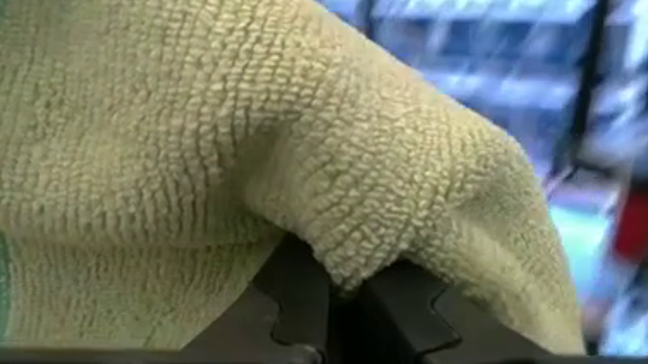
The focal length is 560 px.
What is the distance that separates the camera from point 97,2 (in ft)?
0.274

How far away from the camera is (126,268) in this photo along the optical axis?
97mm

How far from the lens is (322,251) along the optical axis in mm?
86

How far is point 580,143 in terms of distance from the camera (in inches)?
46.26

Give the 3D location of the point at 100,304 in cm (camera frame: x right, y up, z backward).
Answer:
(-4.1, -2.3, -10.0)

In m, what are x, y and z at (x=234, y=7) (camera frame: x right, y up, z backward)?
(-0.014, 0.027, -0.084)

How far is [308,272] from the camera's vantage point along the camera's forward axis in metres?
0.081

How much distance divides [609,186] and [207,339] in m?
1.182

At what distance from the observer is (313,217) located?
0.087 m

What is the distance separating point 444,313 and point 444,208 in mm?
21

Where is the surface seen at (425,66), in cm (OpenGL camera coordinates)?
(59.8, 70.2, -339.4)

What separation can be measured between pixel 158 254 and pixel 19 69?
0.129 feet

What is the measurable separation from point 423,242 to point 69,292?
0.210 feet

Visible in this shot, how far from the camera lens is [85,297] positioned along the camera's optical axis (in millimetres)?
99

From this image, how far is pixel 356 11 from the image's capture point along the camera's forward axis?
3451mm

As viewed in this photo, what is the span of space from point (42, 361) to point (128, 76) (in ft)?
0.197

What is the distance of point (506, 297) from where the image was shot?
0.091 m
